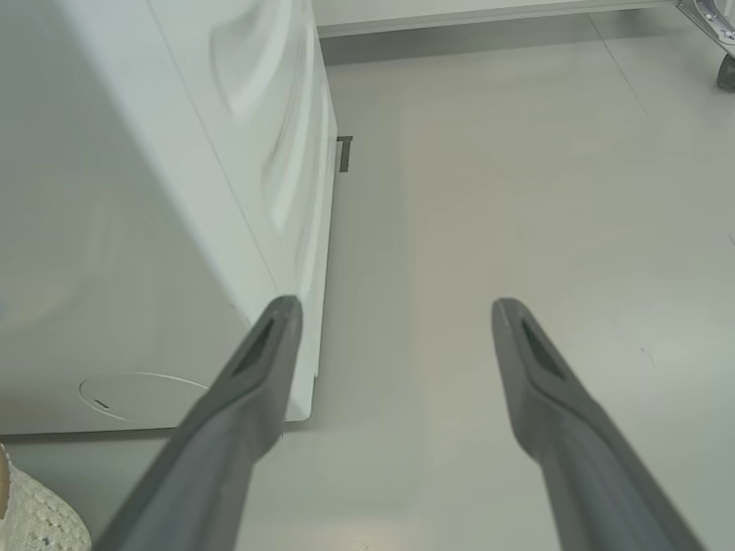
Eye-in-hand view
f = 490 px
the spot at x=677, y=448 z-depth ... 406 mm
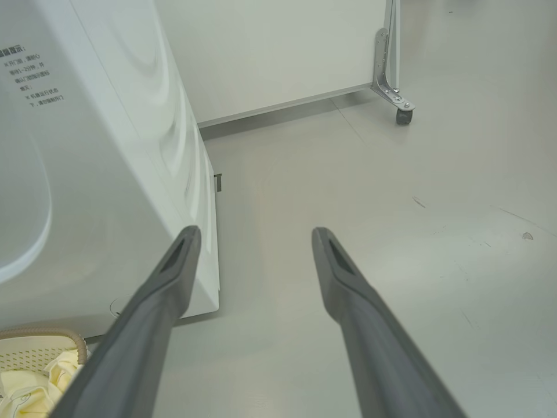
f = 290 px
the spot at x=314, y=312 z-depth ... 521 mm
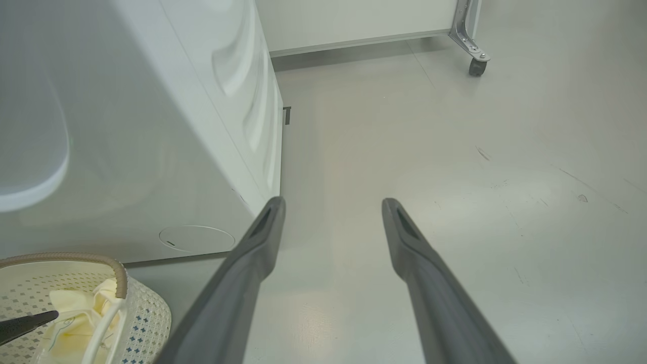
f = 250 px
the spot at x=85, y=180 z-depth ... 260 mm
